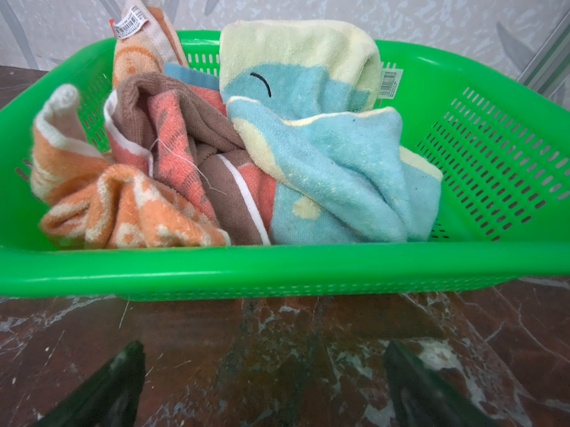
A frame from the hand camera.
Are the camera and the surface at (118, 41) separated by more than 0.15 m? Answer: Yep
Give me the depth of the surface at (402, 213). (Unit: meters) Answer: Roughly 0.178 m
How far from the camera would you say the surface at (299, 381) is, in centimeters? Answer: Roughly 15.0 cm
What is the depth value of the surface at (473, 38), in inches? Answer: Roughly 14.2 in
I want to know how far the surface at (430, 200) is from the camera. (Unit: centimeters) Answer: Roughly 23.6 cm
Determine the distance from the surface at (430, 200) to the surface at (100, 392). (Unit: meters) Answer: Roughly 0.260 m
